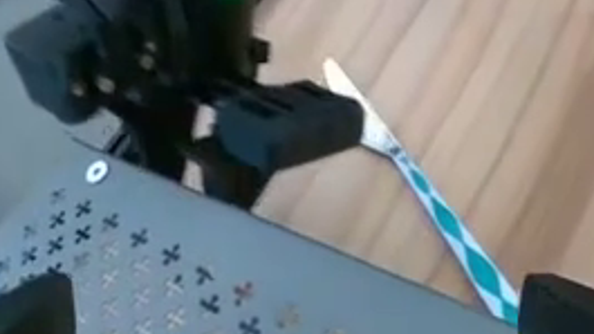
Tell me the distance from the camera to the point at (541,223).
(A) 19.5cm
(B) 5.8cm
(C) 10.7cm
(D) 35.8cm
(D) 35.8cm
Tell me the distance from the camera to the point at (550,39).
(A) 80.6cm
(B) 152.9cm
(C) 290.2cm
(D) 42.5cm
(D) 42.5cm
Tell me the distance from the camera to the point at (462,173).
(A) 73.5cm
(B) 39.2cm
(B) 39.2cm
Tell me the distance from the camera to the point at (548,326).
(A) 19.8cm
(B) 10.2cm
(C) 38.5cm
(B) 10.2cm
Tell me the distance from the camera to the point at (245,95).
(A) 29.5cm
(B) 11.3cm
(C) 18.3cm
(D) 7.0cm
(A) 29.5cm
Tell me the distance from the camera to the point at (341,101).
(A) 60.4cm
(B) 29.6cm
(C) 42.3cm
(B) 29.6cm
How far does the camera sit from the point at (30,299)?
(A) 16.4cm
(B) 29.4cm
(C) 9.1cm
(D) 52.8cm
(C) 9.1cm
